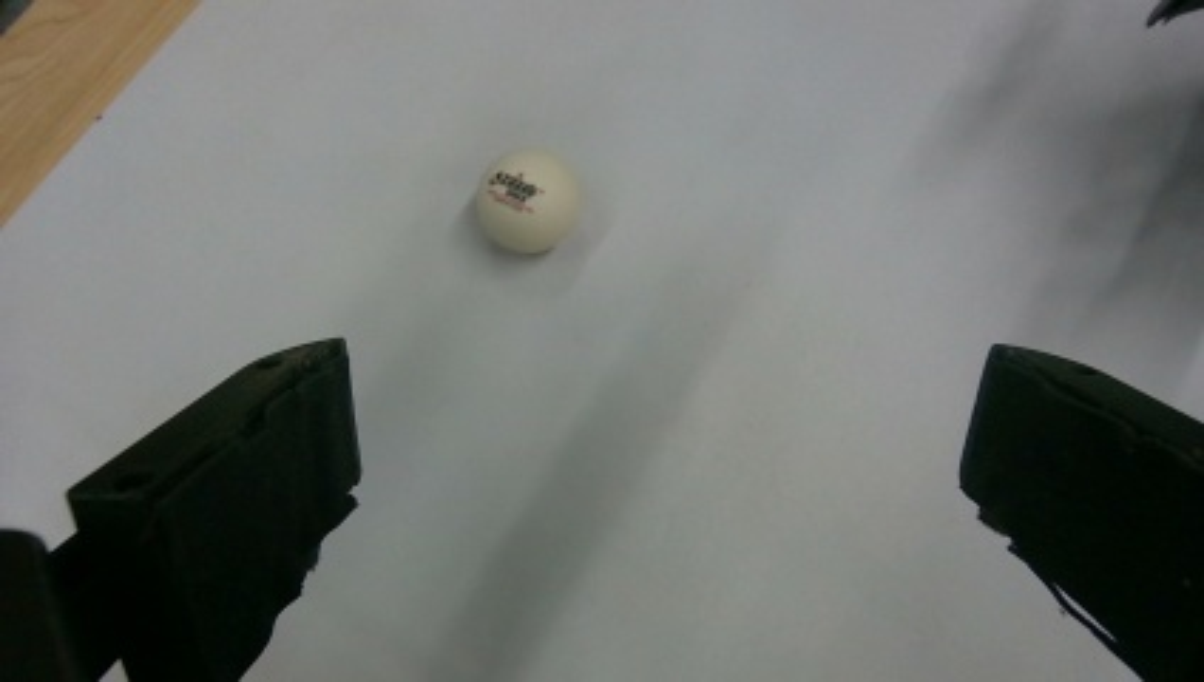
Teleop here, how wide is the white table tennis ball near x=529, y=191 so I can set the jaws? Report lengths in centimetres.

3.8 cm

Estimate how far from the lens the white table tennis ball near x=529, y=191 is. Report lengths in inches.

8.8 in

